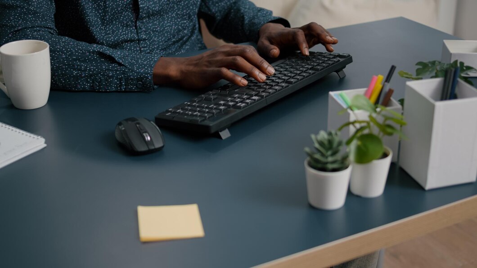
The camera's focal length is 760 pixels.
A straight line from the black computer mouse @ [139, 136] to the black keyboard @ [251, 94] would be 8.7 in long.
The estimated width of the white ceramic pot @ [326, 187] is 2.2 in.
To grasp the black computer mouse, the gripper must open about 3.1 in.
